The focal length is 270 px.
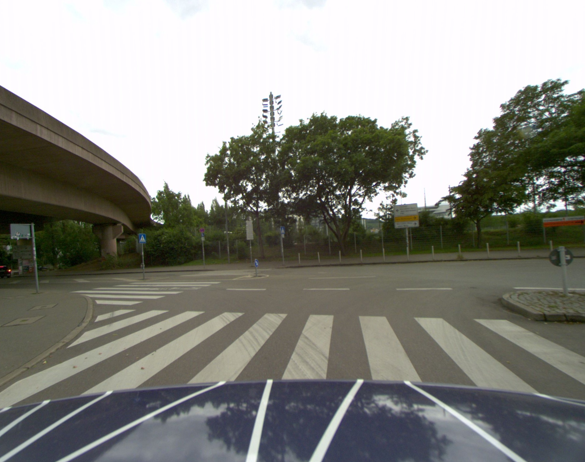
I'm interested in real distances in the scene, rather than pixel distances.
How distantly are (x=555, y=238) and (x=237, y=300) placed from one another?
29.5 m

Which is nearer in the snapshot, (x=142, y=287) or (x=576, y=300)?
(x=576, y=300)

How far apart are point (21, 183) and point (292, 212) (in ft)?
72.5

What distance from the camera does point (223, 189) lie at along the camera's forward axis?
23260mm

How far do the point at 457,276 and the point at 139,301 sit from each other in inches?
507

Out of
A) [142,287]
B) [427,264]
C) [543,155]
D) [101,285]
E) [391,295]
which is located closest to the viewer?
[391,295]

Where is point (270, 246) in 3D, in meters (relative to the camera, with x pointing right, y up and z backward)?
(-2.86, -1.88, -32.02)

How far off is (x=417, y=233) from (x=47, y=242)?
255 ft

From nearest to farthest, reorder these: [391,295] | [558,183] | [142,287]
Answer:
[391,295] → [142,287] → [558,183]

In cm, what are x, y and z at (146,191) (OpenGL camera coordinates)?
(-1832, 494, -3220)

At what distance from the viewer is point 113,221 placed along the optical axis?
34.8m

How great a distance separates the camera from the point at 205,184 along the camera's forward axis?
2312 cm

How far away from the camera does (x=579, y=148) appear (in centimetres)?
1881

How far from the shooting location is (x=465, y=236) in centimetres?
2739

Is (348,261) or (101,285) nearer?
(101,285)

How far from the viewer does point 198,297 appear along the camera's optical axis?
905 cm

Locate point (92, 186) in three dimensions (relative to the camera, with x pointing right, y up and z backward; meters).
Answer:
(-17.90, 3.97, -22.61)

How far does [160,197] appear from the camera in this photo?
63.9 metres

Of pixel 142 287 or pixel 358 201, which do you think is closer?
pixel 142 287

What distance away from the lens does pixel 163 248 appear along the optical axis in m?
31.3

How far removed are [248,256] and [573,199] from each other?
2861cm

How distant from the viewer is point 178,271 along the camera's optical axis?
76.8 ft

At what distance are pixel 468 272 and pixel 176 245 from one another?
27.6 m
